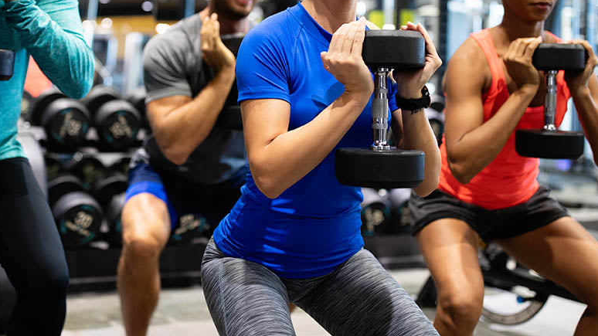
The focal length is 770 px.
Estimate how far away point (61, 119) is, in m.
3.87
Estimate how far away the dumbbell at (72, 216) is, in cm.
363.5
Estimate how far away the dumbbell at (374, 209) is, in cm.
412.5
